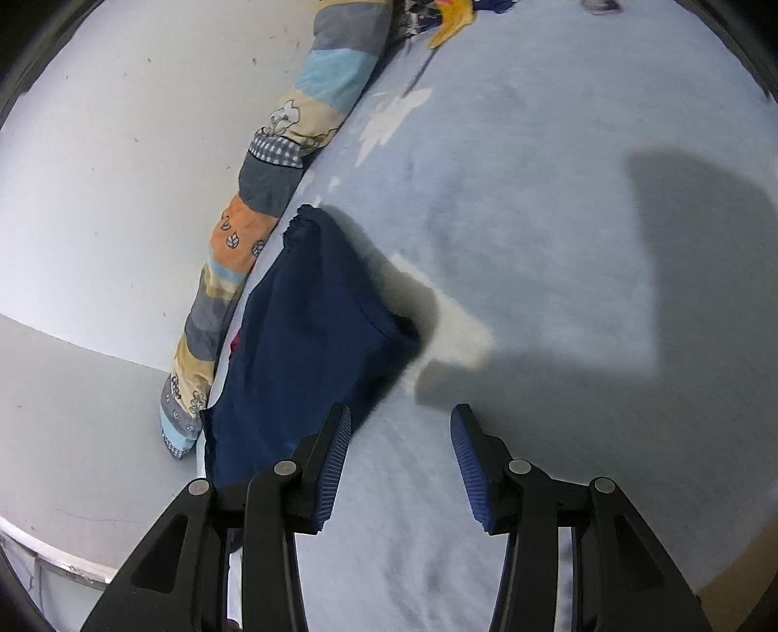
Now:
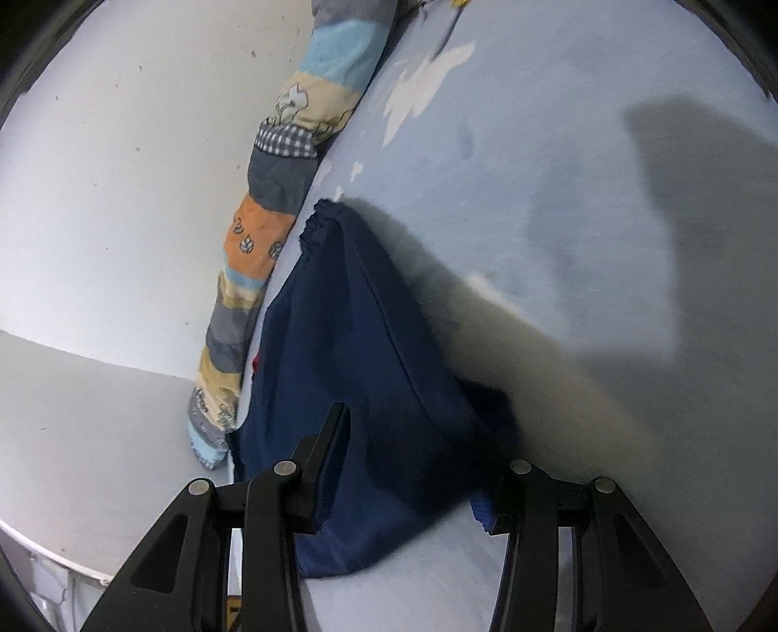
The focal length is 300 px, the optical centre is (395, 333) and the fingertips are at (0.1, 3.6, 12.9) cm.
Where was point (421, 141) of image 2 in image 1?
[383, 164]
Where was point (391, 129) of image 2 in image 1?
[363, 152]
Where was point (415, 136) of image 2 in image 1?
[380, 160]
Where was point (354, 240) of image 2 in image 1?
[331, 240]
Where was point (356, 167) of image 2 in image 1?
[333, 180]
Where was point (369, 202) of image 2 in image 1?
[341, 209]
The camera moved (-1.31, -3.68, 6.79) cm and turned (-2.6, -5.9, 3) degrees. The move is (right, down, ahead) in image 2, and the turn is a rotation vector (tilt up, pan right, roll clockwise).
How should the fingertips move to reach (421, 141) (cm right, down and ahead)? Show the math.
Same point in image 1: (383, 164)
Lens distortion: too large to triangulate
Estimated depth ≈ 16.0 cm
Right of the camera ≈ 1.6 cm
Down from the camera ≈ -12.0 cm
Offset = (right, down, depth) - fingertips = (1.6, -12.0, 16.0) - (0.1, 3.6, 12.9) = (1.5, -15.6, 3.1) cm
Is that point where the fingertips would close? no
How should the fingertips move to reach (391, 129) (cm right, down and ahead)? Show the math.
Same point in image 1: (363, 152)
Lens distortion: too large to triangulate
Estimated depth ≈ 21.0 cm
Right of the camera ≈ -0.3 cm
Down from the camera ≈ -17.2 cm
Offset = (right, down, depth) - fingertips = (-0.3, -17.2, 21.0) - (0.1, 3.6, 12.9) = (-0.4, -20.8, 8.1) cm
Is that point where the fingertips would close? no
